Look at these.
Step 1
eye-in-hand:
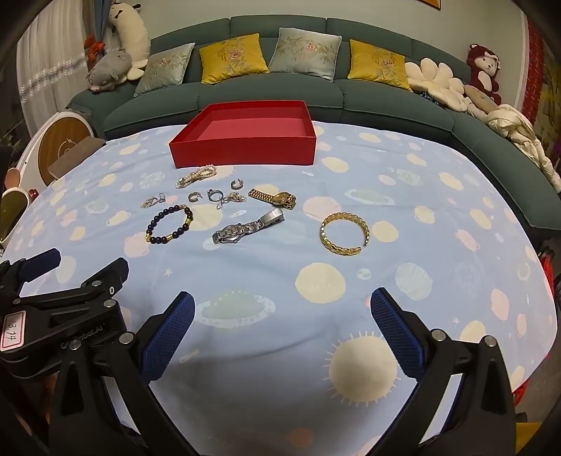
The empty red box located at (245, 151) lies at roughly 0.316 m from the camera.
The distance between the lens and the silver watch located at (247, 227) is 0.241 m.
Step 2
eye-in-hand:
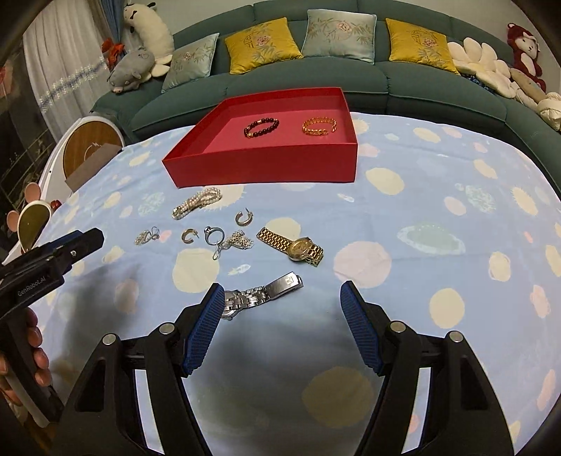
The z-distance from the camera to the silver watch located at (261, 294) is 0.160 m.
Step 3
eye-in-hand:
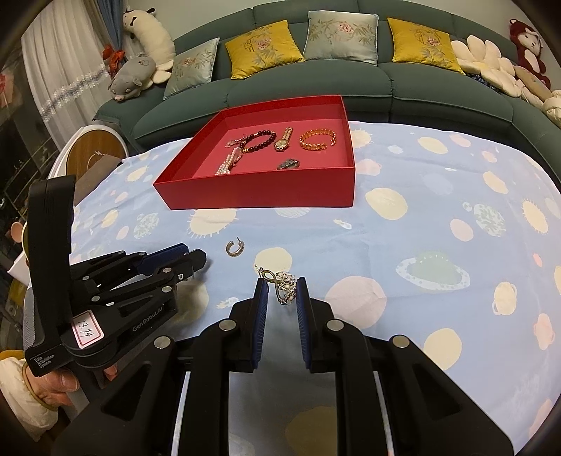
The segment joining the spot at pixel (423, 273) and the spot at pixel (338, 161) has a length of 0.178 m.
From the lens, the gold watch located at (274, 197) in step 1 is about 0.270 m away.
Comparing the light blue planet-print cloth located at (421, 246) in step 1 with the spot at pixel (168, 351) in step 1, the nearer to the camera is the spot at pixel (168, 351) in step 1.
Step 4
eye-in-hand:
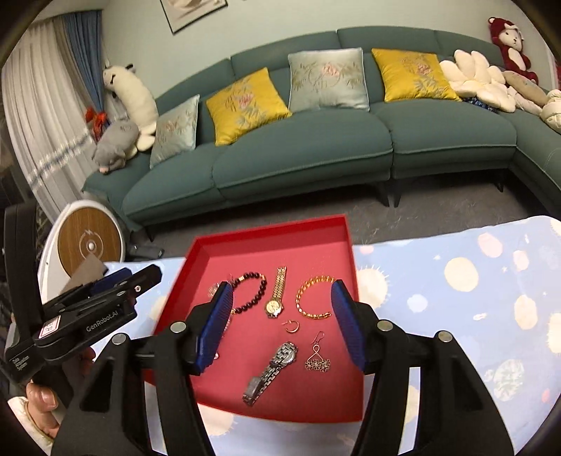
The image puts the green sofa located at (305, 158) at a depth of 0.717 m.
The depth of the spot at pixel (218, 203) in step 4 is 0.925 m.
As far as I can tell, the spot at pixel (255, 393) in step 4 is 0.168 m from the camera.
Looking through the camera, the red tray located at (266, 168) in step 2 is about 0.232 m away.
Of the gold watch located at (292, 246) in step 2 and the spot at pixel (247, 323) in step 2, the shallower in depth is the spot at pixel (247, 323) in step 2.
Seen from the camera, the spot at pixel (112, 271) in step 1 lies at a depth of 0.113 m.
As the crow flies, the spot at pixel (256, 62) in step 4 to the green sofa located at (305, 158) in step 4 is 0.881 m.
